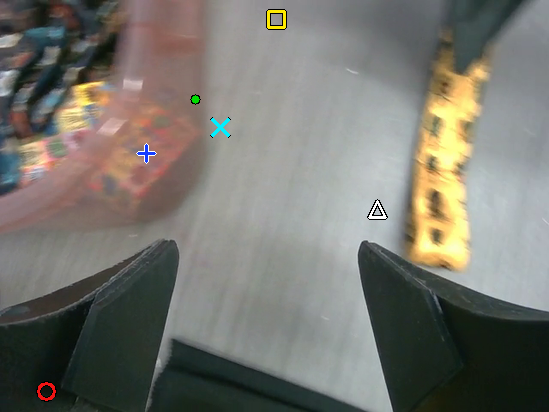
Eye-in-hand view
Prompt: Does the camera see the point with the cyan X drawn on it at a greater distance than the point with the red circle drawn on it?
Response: yes

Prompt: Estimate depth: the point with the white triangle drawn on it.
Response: 28.2 cm

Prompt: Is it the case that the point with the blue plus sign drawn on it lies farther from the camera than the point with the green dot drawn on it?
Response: no

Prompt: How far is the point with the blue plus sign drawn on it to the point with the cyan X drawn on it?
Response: 7.7 cm

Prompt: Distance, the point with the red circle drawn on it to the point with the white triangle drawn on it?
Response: 25.5 cm

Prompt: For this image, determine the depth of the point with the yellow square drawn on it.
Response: 33.1 cm

